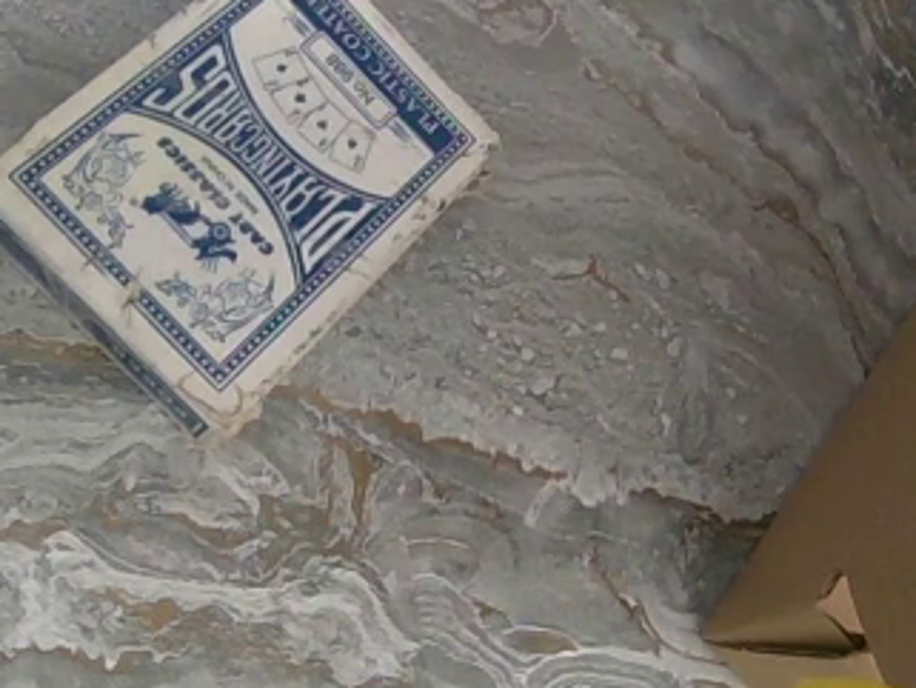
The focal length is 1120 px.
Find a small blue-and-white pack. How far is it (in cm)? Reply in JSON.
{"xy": [235, 175], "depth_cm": 21.8}
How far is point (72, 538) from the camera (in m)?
0.209
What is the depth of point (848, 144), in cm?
30.7
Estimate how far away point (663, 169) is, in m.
0.281
